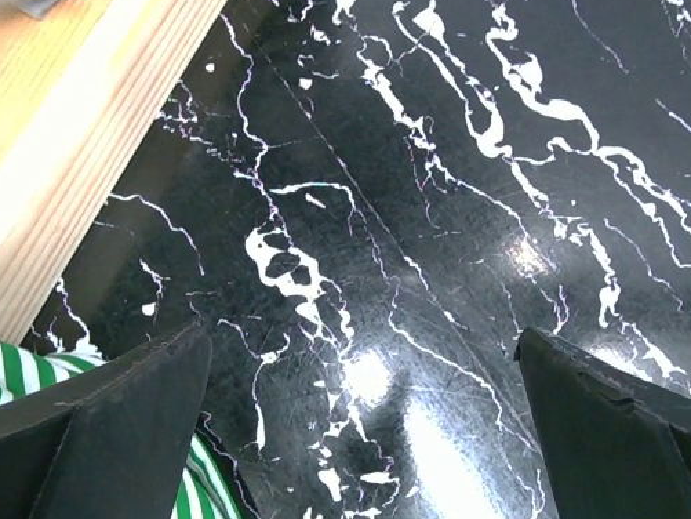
Can you estimate how far the black marble table near (482, 211) is from pixel (662, 162) in centimetres? Tell me briefly. About 11.0 cm, straight-line.
which of pixel (185, 399) and pixel (443, 427) does the camera see from farther away
Tell me briefly. The farther one is pixel (443, 427).
Checking: how far is the black marble table near (482, 211) from my camera right now in centimetres? Tell me briefly. I'd estimate 27.0 cm.
